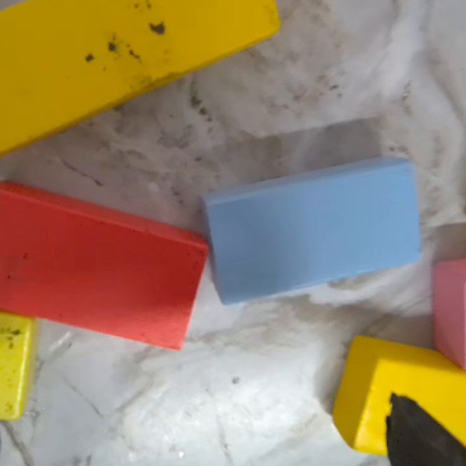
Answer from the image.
Checking: how far is the light blue block at [308, 229] from the red block at [68, 261]?
Approximately 68 millimeters.
Give the depth of the red block at [68, 261] relative to the camera.
Approximately 116 millimeters.
How far is the light blue block at [308, 229] from where the picture was taken?
Approximately 122 millimeters.
How long do you think the light blue block at [308, 229] is?
Approximately 62 millimeters.
Before I do anything, I need to know how wide the light blue block at [308, 229] is.
Approximately 31 millimeters.
